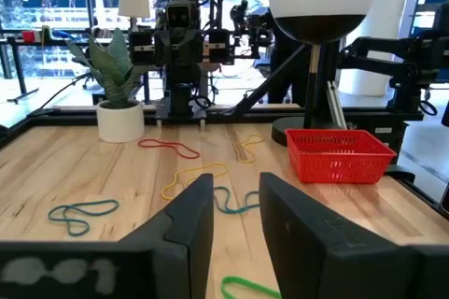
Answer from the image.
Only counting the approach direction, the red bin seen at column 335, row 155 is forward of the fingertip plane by 327 mm.
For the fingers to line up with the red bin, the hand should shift 177 mm to the right.
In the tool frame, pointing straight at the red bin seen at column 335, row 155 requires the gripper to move down.
